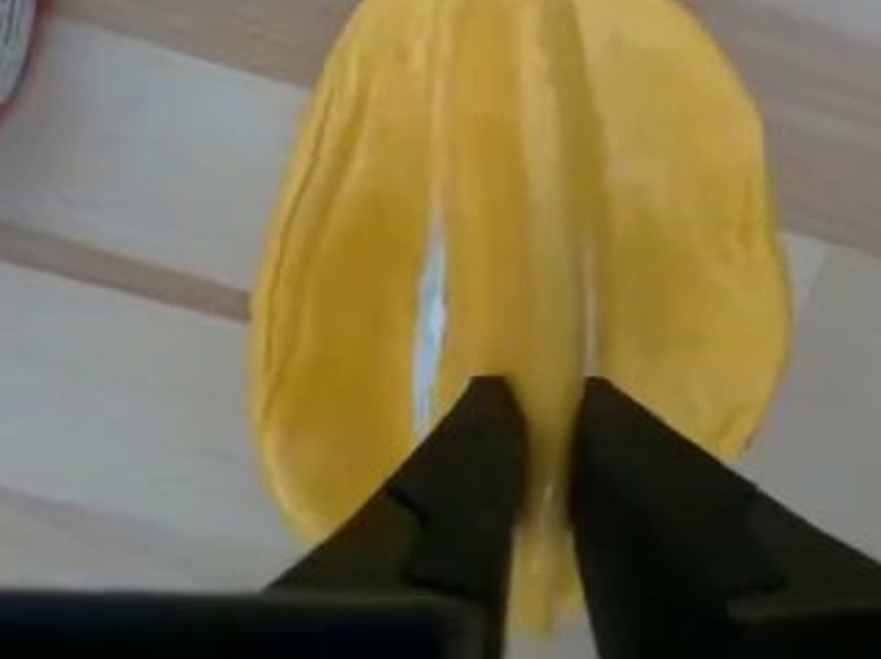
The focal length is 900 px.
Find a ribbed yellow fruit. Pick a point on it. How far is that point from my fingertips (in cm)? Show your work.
Where the fingertips would meet: pixel (542, 411), depth: about 10.9 cm
Ribbed yellow fruit: pixel (531, 149), depth: about 10.5 cm
Forward = object depth - fingertip depth = 10.5 - 10.9 = -0.4 cm
Right of the fingertips: about -0.2 cm
Down from the fingertips: about -3.1 cm
Straight-line distance = sqrt(forward^2 + right^2 + down^2) = sqrt((-0.4)^2 + (-0.2)^2 + (-3.1)^2) = 3.1 cm
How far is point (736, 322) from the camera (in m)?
0.117
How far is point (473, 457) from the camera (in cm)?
8.0
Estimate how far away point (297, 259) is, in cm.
11.6
